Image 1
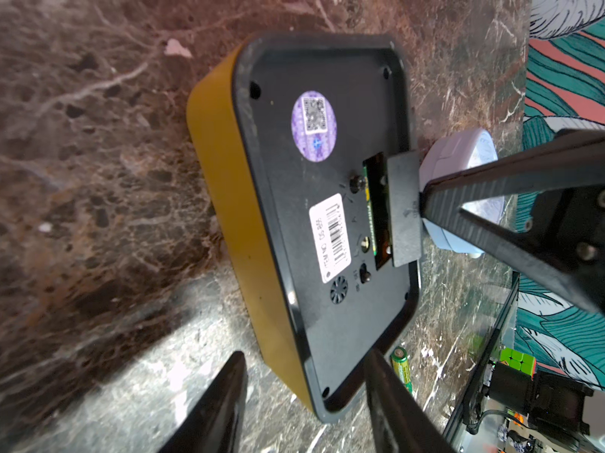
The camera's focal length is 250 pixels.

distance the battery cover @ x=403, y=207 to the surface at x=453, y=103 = 215 mm
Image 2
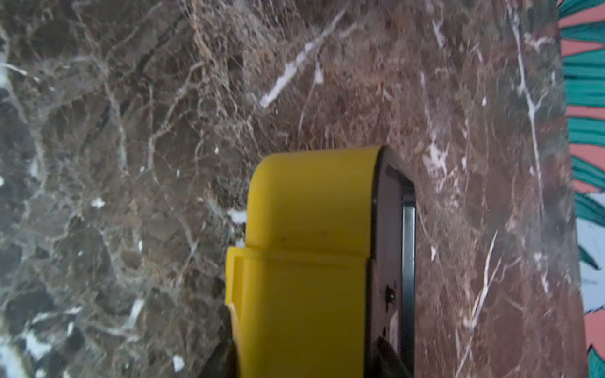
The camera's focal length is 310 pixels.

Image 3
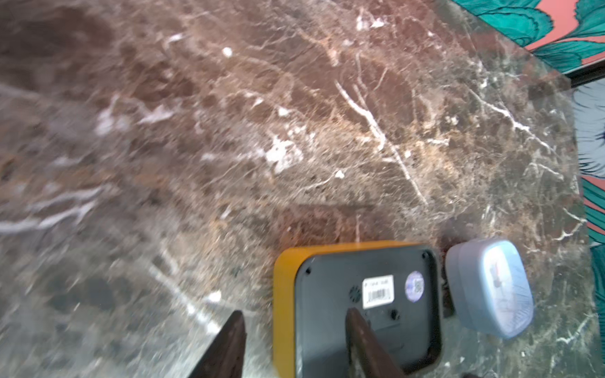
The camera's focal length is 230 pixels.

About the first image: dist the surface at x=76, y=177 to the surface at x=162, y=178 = 24 mm
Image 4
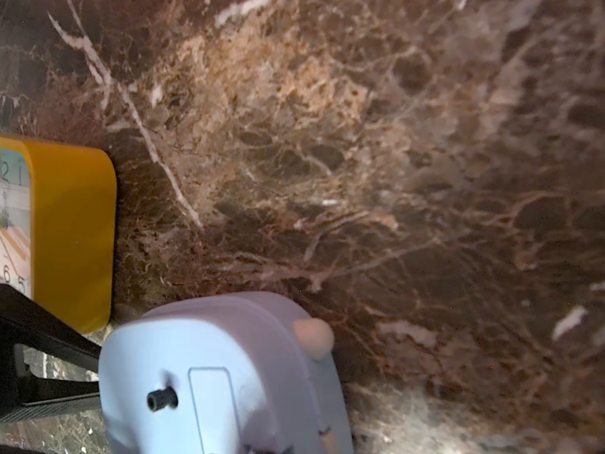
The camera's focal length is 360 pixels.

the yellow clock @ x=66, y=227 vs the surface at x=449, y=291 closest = The surface at x=449, y=291
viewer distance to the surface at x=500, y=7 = 100 mm
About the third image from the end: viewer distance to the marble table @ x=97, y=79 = 122 mm
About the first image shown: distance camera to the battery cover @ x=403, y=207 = 118 mm
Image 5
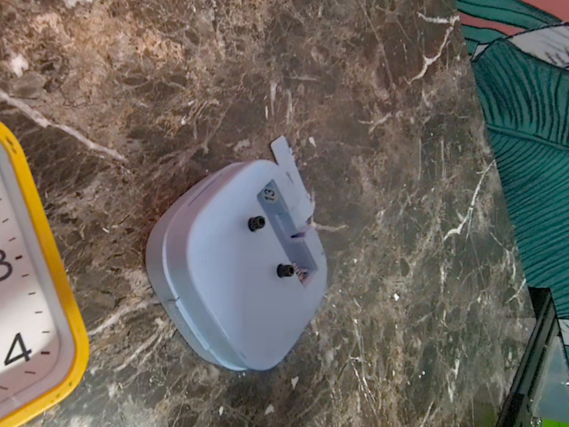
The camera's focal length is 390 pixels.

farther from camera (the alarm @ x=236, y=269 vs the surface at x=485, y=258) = The surface at x=485, y=258
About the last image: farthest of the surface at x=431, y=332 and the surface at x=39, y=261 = The surface at x=431, y=332
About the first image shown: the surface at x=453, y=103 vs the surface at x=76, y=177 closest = The surface at x=76, y=177
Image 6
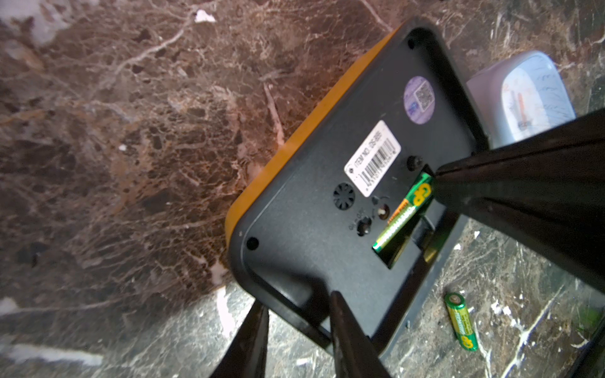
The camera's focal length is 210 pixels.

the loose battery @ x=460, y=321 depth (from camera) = 175 mm
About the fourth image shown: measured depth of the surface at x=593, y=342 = 92 mm
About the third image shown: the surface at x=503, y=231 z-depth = 357 mm
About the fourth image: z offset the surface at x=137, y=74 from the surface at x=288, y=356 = 65 mm
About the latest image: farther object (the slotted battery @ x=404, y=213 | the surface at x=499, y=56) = The surface at x=499, y=56
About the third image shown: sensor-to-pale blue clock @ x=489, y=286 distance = 247 mm
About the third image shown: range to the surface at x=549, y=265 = 421 mm
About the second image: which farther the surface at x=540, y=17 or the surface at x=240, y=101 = The surface at x=540, y=17
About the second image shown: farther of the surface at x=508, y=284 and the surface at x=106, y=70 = The surface at x=508, y=284
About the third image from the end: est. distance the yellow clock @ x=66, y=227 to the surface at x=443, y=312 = 159 mm
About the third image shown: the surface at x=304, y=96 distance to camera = 213 mm
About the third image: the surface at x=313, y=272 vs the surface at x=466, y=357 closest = The surface at x=313, y=272
